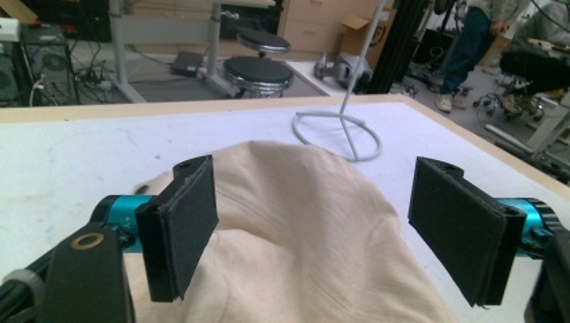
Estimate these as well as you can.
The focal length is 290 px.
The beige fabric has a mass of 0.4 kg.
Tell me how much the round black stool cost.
Can't tell from a photo.
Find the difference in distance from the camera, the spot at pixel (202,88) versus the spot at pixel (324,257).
roughly 176.3 cm
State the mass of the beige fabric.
0.4 kg
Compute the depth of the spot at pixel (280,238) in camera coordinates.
roughly 23.1 cm
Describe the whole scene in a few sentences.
Two black gripper fingers with teal parts frame a rumpled beige cloth on a white table with a pale wooden edge. A looped grey wire stands on the table behind the cloth. Further back are round black stools, cables, a cardboard box and the legs of a person in blue trousers.
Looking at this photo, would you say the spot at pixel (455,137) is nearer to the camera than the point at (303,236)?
nope
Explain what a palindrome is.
A palindrome is a word or phrase that reads the same forwards and backwards, such as "level".
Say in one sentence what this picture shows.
A beige cloth lies bunched up on a white tabletop between two black gripper fingers, with a cluttered workspace behind it.
